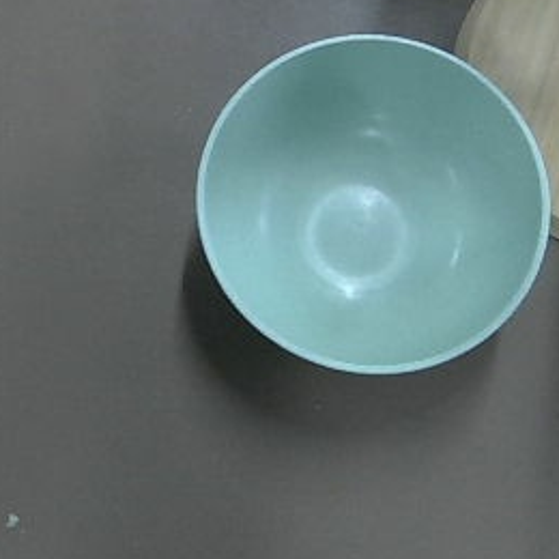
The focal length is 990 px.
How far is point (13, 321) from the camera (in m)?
0.433
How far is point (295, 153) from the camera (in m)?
0.425
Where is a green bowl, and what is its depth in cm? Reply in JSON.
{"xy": [377, 196], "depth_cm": 42.9}
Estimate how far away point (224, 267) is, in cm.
38.3
